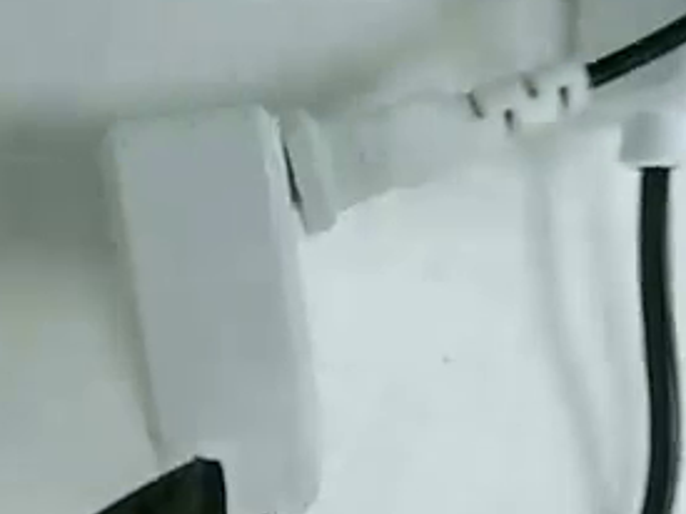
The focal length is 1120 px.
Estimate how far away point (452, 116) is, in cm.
16.6
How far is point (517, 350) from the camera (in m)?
0.174
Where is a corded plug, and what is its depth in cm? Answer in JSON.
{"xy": [400, 143], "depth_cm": 16.5}
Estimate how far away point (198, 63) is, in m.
0.155
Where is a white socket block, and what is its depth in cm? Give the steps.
Location: (215, 328)
Opposite edges: (141, 353), (309, 326)
Span in the image = sqrt((309 - 141)**2 + (353 - 326)**2) = 170 px
Actual span ~ 2.5 cm
Depth = focal length * actual span / span in the image = 1120 * 2.5 / 170 = 16.5 cm
